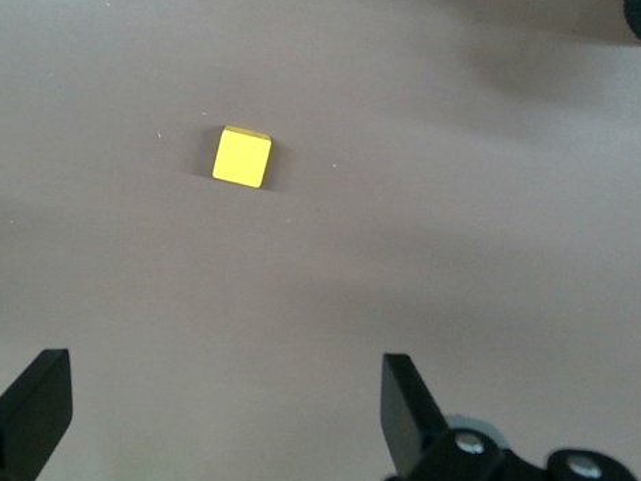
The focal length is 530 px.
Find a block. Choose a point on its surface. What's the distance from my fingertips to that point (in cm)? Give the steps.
Where the fingertips would meet: at (231, 366), depth ≈ 16.4 cm
Block: at (240, 156), depth ≈ 53.2 cm
Ahead = object depth - fingertip depth = 53.2 - 16.4 = 36.8 cm
Right of the fingertips ≈ -1.5 cm
Down from the fingertips ≈ -7.6 cm
Total distance = √(ahead² + right² + down²) = √(36.8² + (-1.5)² + (-7.6)²) = 37.6 cm
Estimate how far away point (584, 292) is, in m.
0.61
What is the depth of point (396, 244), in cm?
60.2
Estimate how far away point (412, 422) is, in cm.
11.6
